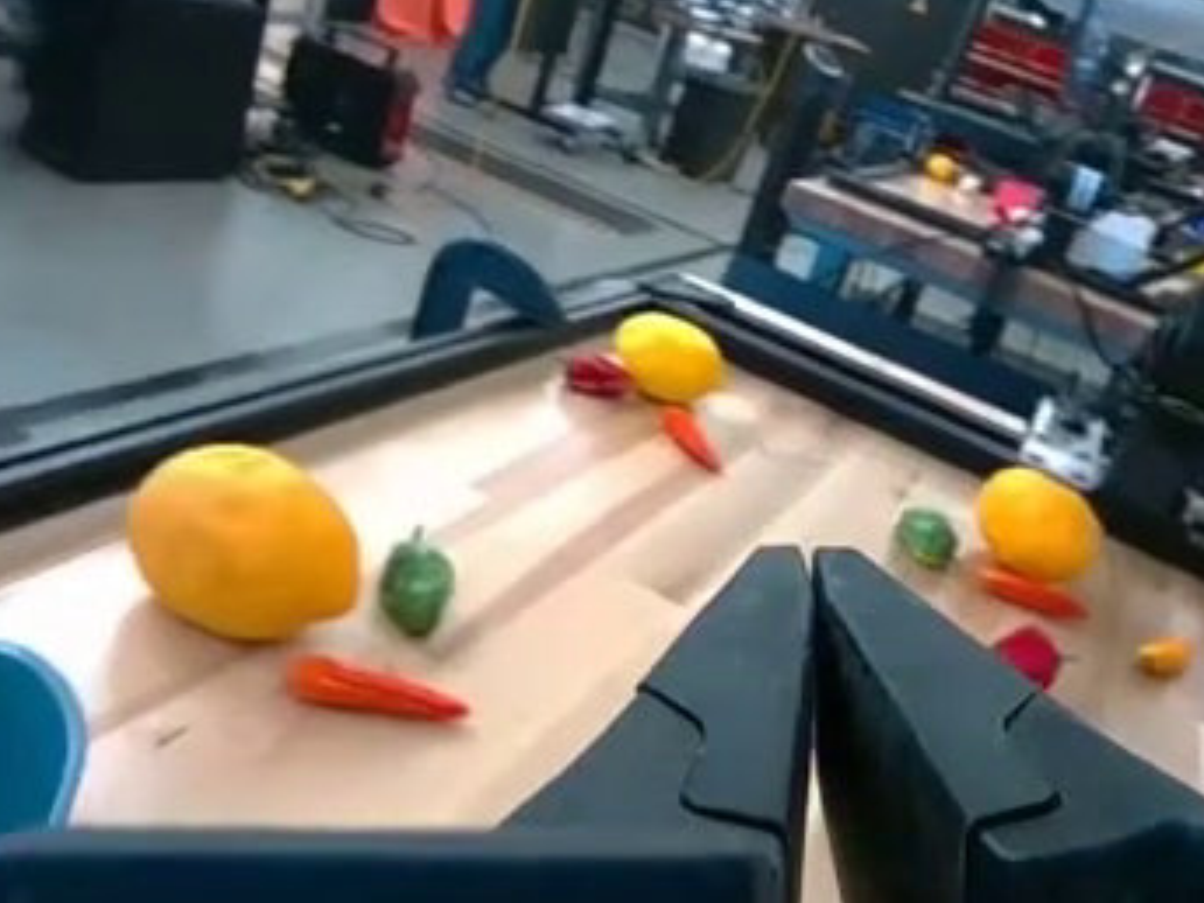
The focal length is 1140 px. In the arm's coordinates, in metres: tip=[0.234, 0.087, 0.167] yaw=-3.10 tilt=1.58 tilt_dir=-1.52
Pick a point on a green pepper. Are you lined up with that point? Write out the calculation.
Green pepper: at (414, 575)
Spot straight below the gripper: below the image
Gap right in the image ≈ -0.072 m
Gap up in the image ≈ 0.257 m
Image right, in the arm's axes = (cos(yaw), sin(yaw)) = (cos(-3.10), sin(-3.10)) = (-0.999, -0.042)
Image up, in the arm's axes = (-sin(yaw), cos(yaw)) = (0.042, -0.999)
Move = gap right · image right + gap up · image up = -0.072 · (-0.999, -0.042) + 0.257 · (0.042, -0.999) = (0.083, -0.254) m
New position = tip + move = (0.234, 0.087) + (0.083, -0.254) = (0.317, -0.167) m
Distance to move = √(0.083² + (-0.254)²) = 0.267 m
Lined up (within 0.02 m)? 0.267 ≥ 0.02, so no
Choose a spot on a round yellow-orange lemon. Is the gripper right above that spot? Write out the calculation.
Round yellow-orange lemon: at (236, 526)
Spot straight below the gripper: below the image
Gap right in the image ≈ -0.122 m
Gap up in the image ≈ 0.214 m
Image right, in the arm's axes = (cos(yaw), sin(yaw)) = (cos(-3.10), sin(-3.10)) = (-0.999, -0.042)
Image up, in the arm's axes = (-sin(yaw), cos(yaw)) = (0.042, -0.999)
Move = gap right · image right + gap up · image up = -0.122 · (-0.999, -0.042) + 0.214 · (0.042, -0.999) = (0.131, -0.209) m
New position = tip + move = (0.234, 0.087) + (0.131, -0.209) = (0.365, -0.122) m
Distance to move = √(0.131² + (-0.209)²) = 0.247 m
Lined up (within 0.02 m)? 0.247 ≥ 0.02, so no
